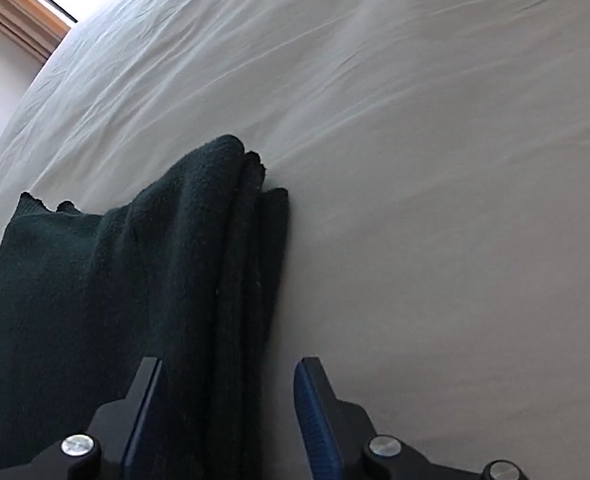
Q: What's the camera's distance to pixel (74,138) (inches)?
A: roughly 18.2 in
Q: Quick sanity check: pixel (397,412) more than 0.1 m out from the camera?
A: yep
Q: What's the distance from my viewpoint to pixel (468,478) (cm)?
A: roughly 7.3 cm
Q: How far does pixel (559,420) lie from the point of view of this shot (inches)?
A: roughly 4.1 in
